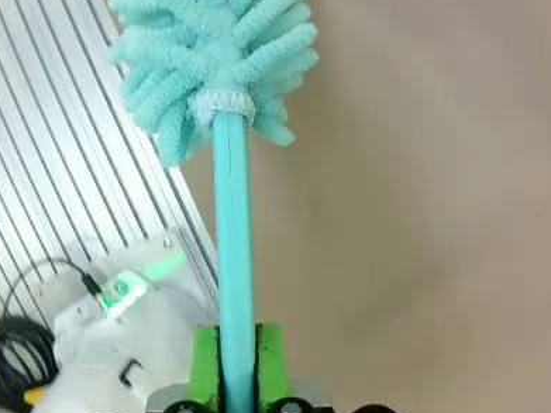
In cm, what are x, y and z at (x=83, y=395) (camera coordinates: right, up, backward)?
(-17.0, -17.3, -41.6)

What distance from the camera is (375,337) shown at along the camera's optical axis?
43.4cm

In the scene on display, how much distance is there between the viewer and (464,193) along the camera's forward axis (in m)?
0.388

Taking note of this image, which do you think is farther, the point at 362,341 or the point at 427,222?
the point at 362,341

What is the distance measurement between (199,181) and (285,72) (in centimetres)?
27.9

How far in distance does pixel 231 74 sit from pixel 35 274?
1.986 feet

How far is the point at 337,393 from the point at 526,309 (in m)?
0.190

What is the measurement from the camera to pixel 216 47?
0.137 m

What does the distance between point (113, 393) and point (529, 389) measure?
1.292 feet

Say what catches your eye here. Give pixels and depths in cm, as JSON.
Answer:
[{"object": "duster", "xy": [209, 11], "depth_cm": 13.7}]

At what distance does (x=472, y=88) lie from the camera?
363mm

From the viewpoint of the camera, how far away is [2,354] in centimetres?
68.0

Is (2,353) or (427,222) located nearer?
(427,222)

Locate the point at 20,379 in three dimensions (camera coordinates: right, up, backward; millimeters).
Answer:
(-388, -272, -686)

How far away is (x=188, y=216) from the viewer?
576mm

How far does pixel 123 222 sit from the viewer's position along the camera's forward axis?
23.39 inches

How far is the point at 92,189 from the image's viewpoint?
0.588 metres

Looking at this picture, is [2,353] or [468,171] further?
[2,353]
